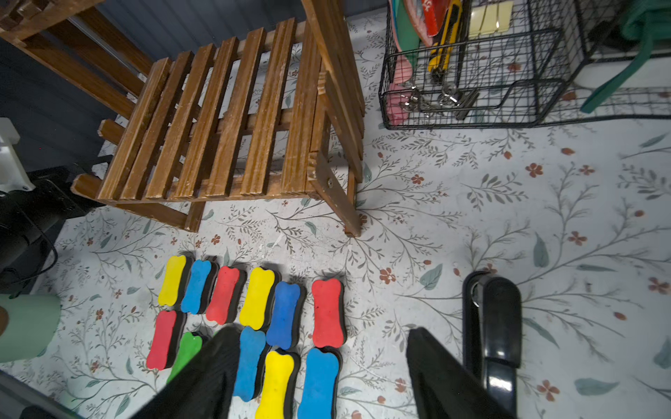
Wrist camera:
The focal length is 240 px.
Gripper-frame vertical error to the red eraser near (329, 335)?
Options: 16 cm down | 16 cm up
16 cm down

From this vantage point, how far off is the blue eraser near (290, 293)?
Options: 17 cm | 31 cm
31 cm

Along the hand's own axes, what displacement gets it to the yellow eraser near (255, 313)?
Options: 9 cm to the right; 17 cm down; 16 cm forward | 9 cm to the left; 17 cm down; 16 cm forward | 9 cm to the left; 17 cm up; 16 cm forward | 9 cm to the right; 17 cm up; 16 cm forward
9 cm to the left; 17 cm down; 16 cm forward

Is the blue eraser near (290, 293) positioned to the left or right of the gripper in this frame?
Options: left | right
left

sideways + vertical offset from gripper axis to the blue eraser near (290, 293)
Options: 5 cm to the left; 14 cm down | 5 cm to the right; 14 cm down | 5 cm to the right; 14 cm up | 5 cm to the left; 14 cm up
5 cm to the left; 14 cm down

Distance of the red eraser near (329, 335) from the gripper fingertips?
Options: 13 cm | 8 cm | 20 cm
20 cm

